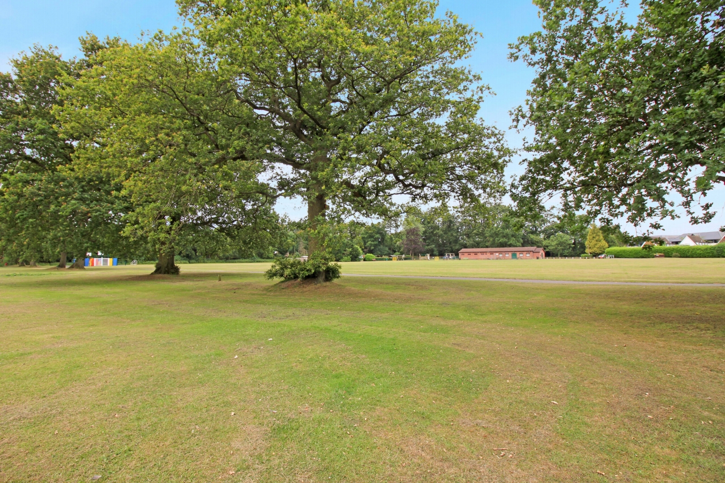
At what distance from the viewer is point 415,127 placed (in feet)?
42.8

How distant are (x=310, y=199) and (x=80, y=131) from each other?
522 inches

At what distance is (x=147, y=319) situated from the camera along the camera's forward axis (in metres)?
10.2

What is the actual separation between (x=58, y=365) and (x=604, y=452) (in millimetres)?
7525

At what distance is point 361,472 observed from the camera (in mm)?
3037

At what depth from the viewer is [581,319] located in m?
9.46

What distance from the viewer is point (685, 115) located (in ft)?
21.9

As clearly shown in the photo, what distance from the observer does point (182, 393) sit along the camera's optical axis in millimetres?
4641

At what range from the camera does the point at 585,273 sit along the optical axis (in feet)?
92.0

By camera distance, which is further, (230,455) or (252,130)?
(252,130)

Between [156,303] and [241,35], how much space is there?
10.2 m

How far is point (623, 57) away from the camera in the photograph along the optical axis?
891 centimetres

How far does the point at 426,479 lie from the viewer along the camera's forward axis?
2.95 meters

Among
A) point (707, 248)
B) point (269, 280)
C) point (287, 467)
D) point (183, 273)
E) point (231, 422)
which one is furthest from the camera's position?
point (707, 248)

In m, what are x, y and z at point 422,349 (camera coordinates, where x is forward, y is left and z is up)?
(6.71, -1.12, -2.01)

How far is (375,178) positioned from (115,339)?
433 inches

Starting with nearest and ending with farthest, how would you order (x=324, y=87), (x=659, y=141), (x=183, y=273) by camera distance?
(x=659, y=141) < (x=324, y=87) < (x=183, y=273)

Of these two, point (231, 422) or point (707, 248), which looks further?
point (707, 248)

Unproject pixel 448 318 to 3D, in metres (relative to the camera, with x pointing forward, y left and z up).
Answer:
(9.91, -2.37, -2.11)

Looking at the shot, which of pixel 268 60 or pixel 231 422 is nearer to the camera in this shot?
pixel 231 422

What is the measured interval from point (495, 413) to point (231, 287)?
17.6m

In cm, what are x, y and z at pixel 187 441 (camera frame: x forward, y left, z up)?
(349, 169, -193)

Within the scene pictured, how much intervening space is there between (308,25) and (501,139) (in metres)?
9.02
